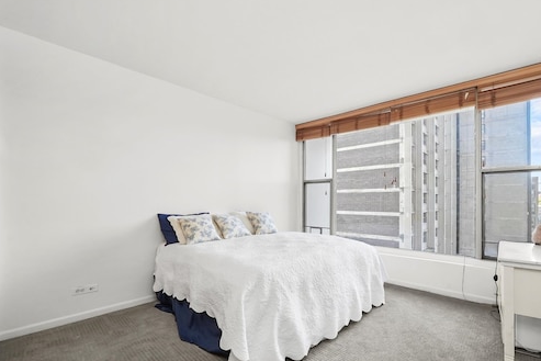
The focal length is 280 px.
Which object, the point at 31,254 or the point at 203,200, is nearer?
the point at 31,254

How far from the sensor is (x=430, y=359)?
1.78m

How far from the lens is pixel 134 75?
3250mm

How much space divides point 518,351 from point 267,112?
402cm

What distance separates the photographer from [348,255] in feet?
8.31

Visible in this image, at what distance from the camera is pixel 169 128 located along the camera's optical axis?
3.46 metres

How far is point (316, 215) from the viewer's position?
4829 millimetres

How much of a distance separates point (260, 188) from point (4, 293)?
296cm

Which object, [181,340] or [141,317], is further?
[141,317]

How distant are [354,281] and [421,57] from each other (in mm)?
2235

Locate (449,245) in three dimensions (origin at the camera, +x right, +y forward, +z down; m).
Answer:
(2.34, 3.34, 0.85)

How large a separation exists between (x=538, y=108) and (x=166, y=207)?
422 cm

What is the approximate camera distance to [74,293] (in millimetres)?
2679

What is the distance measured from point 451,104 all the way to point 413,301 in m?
2.34

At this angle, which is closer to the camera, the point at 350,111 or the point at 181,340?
the point at 181,340

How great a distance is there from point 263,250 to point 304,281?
55 centimetres

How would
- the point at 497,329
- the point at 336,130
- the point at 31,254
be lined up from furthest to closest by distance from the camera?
the point at 336,130 > the point at 31,254 > the point at 497,329

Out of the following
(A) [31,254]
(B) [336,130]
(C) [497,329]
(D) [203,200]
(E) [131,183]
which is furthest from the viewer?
(B) [336,130]

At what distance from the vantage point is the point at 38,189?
2601 millimetres

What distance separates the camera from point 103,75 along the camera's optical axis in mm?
3049

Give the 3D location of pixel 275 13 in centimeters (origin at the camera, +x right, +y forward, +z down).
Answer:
(6, 214, -122)

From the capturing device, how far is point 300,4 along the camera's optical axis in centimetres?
203

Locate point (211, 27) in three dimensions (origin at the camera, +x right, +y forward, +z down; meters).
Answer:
(-0.46, 2.36, -1.21)
